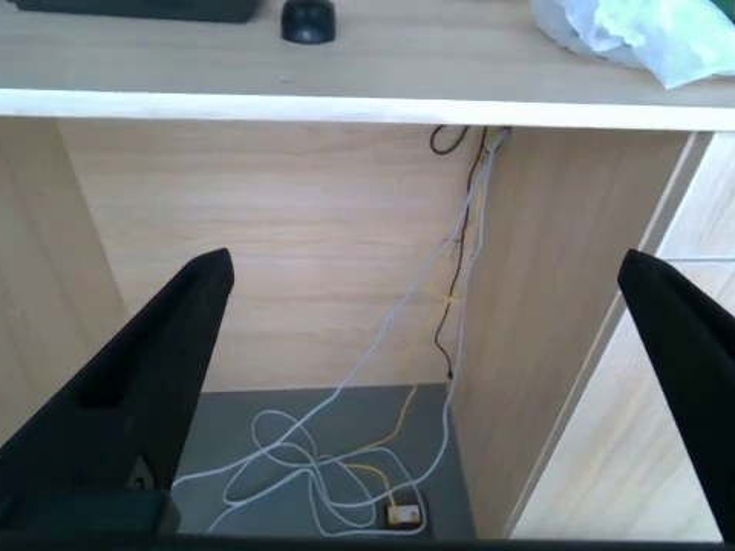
> Give me the depth of the spot at (564, 262).
I'd say 63.8 cm.
> dist the spot at (446, 345) to the bag seen at (669, 39)?
Approximately 90.0 cm.
> depth of the bag seen at (669, 39)
Estimated at 37.5 cm.
> Tell me the distance from the camera to the spot at (443, 216).
Maybe 100.3 cm.
> I'm trying to tell which is farther from the camera, the spot at (3, 251) or the spot at (446, 345).
It's the spot at (446, 345).
